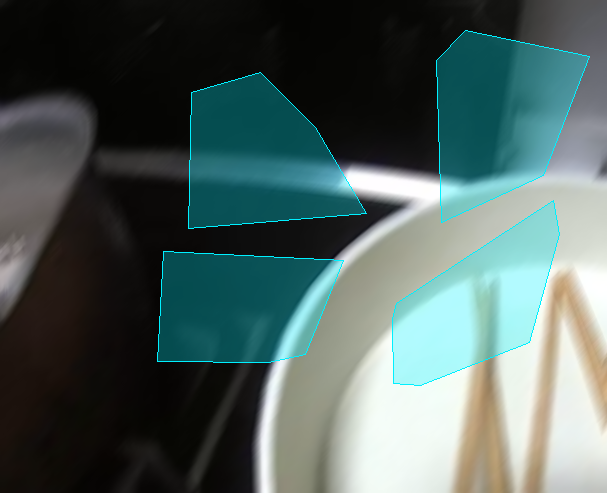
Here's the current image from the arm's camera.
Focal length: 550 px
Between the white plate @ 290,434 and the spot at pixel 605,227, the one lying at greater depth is the spot at pixel 605,227.
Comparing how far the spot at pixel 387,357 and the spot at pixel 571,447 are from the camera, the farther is the spot at pixel 387,357.
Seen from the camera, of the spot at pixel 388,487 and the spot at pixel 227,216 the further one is the spot at pixel 227,216.
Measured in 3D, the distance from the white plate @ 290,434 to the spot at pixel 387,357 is 8.0 centimetres.
